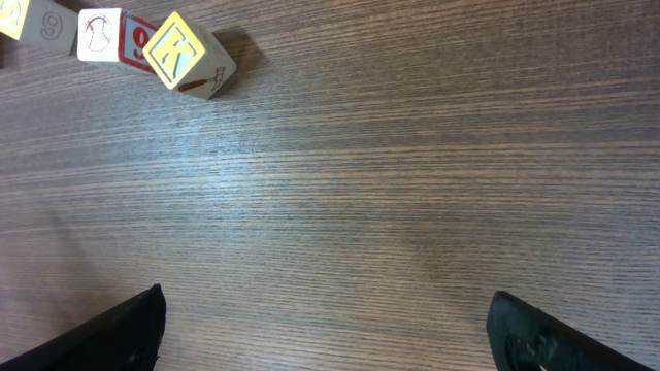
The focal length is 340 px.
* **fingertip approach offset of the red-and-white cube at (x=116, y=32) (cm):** 12.9
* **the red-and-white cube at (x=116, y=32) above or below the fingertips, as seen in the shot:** above
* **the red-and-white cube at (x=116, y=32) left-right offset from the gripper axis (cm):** 11.8 to the left
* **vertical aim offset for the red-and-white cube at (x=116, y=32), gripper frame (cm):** 7.2 up
